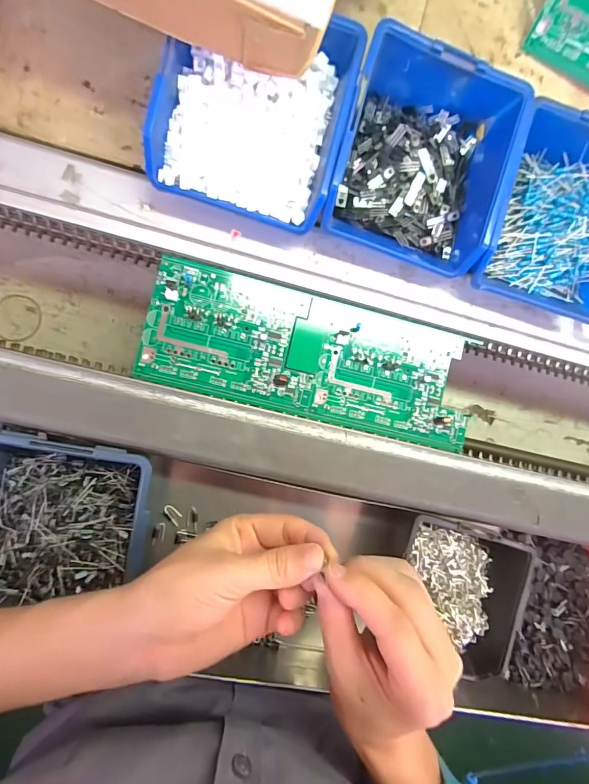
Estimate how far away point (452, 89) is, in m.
0.266
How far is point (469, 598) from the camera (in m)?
0.321
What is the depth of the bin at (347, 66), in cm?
27.8
